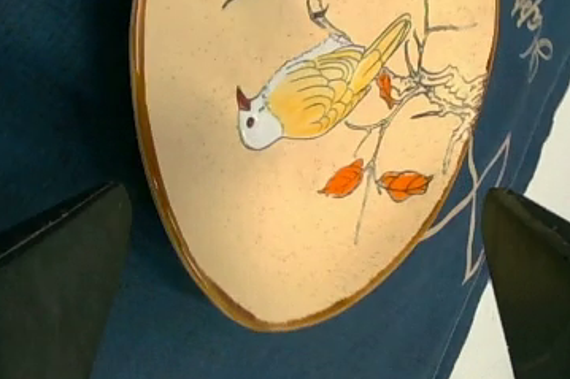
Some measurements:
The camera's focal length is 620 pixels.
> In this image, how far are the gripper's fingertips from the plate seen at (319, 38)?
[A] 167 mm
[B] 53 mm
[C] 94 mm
[C] 94 mm
